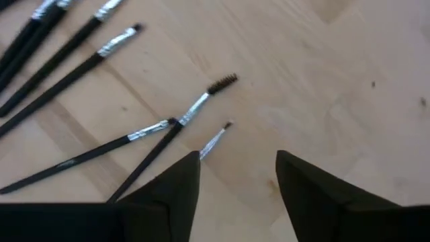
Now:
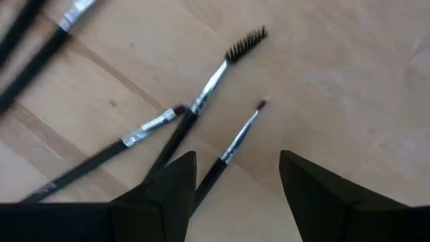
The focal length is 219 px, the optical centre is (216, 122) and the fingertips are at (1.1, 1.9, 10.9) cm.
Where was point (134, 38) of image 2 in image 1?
[146, 67]
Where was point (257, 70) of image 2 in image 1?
[228, 101]
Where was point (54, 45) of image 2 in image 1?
[91, 64]
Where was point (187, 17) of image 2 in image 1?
[185, 59]
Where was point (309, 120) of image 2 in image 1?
[259, 140]
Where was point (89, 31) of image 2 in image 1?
[117, 58]
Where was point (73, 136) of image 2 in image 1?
[92, 128]
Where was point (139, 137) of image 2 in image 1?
[140, 135]
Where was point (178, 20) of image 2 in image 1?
[178, 60]
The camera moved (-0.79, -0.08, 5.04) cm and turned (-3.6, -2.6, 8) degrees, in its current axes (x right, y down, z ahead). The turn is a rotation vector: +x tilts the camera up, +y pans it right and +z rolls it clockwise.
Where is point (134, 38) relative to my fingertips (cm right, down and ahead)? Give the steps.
In image 1: (146, 67)
Lens distortion: small
Without the rotation = (146, 67) rotated by (3.6, 2.6, -8) degrees = (148, 63)
Parallax in y = 63 - 38 = 25 px
Pixels from centre = 63 - 122 = -59 px
Depth = (focal length * move down - pixels from centre * move ahead) / parallax = (219 * (-0.08) - (-59) * 5.04) / 25 = (-17.52 - (-297.36)) / 25 = 279.84 / 25 = 11.2 cm
Right of the camera = (x - centre x) * depth / focal length = (134 - 216) * 11.2 / 219 = -4.2 cm
Down from the camera = (y - centre y) * depth / focal length = (38 - 122) * 11.2 / 219 = -4.3 cm
From the fingertips = (right, down, depth) - fingertips = (-4.2, -4.3, 11.2) - (1.1, 1.9, 10.9) = (-5.3, -6.2, 0.3) cm
Between the fingers? no
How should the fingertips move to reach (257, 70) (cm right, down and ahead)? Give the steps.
In image 1: (228, 101)
Lens distortion: small
Without the rotation = (228, 101) rotated by (3.6, 2.6, -8) degrees = (234, 85)
Parallax in x = 234 - 257 = -23 px
Pixels from centre = 234 - 216 = 18 px
Depth = (focal length * move right - pixels from centre * move ahead) / parallax = (219 * (-0.79) - 18 * 5.04) / (-23) = (-173.01 - 90.72) / (-23) = -263.73 / (-23) = 11.5 cm
Right of the camera = (x - centre x) * depth / focal length = (257 - 216) * 11.5 / 219 = 2.2 cm
Down from the camera = (y - centre y) * depth / focal length = (70 - 122) * 11.5 / 219 = -2.7 cm
From the fingertips = (right, down, depth) - fingertips = (2.2, -2.7, 11.5) - (1.1, 1.9, 10.9) = (1.1, -4.6, 0.6) cm
Between the fingers? no
